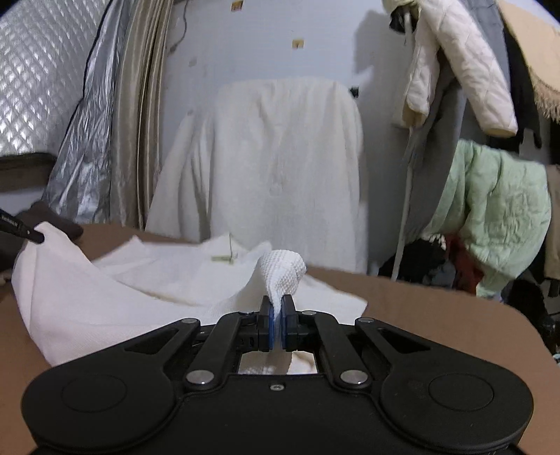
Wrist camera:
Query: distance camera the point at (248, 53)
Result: About 107.0 cm from the camera.
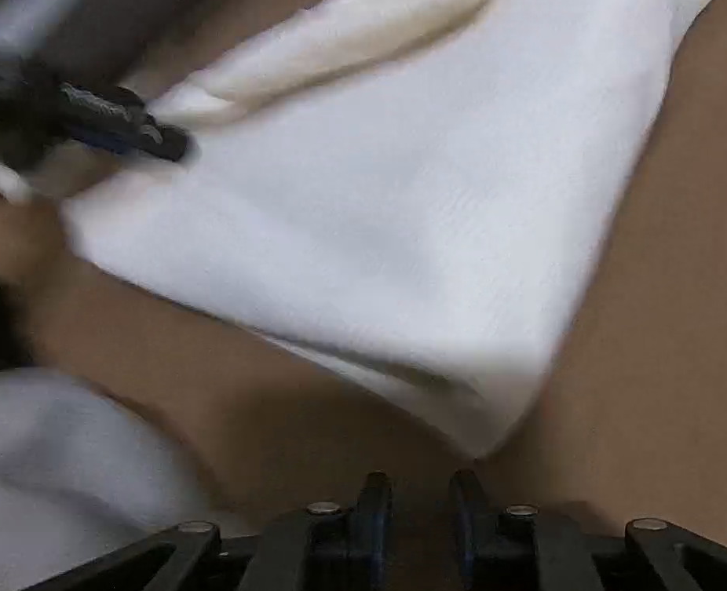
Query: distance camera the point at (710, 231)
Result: About 20.5 cm from the camera.
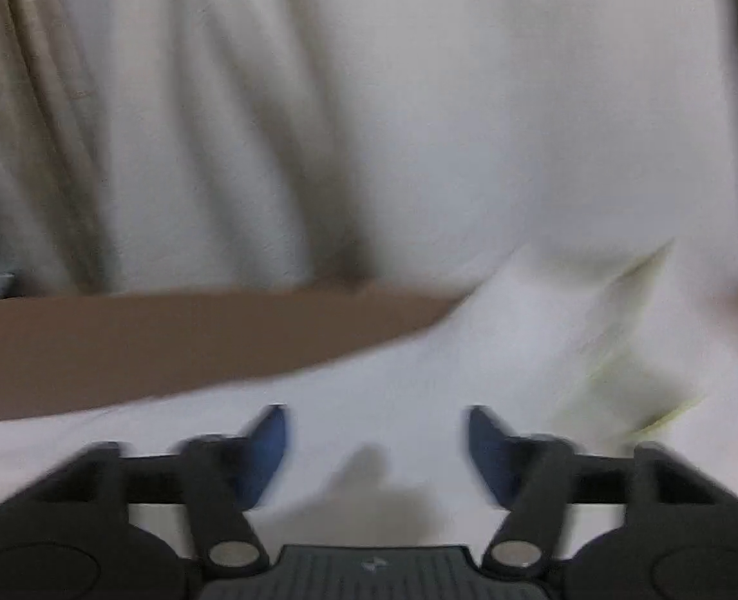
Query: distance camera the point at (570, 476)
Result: About 8.4 cm from the camera.
